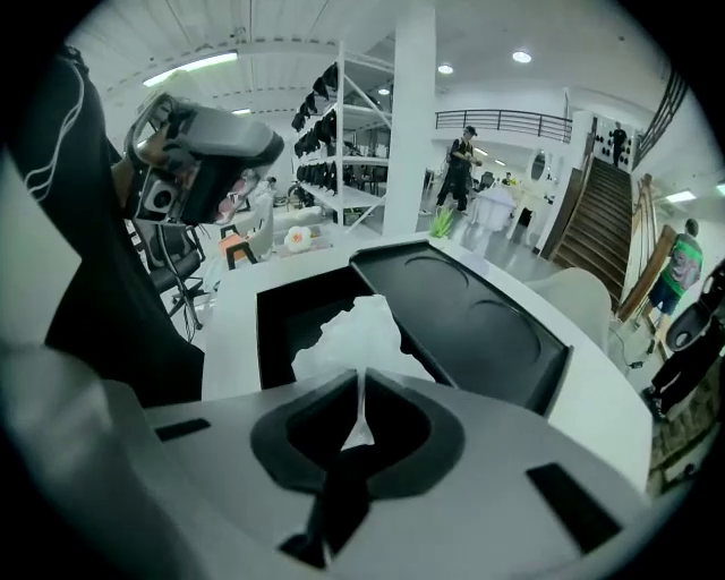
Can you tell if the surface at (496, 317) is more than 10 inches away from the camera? No
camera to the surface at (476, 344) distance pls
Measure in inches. About 5 inches
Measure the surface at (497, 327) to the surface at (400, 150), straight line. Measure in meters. About 1.48 meters
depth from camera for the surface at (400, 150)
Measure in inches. About 44 inches
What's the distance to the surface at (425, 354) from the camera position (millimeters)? About 114 millimeters
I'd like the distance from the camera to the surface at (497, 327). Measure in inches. About 5 inches
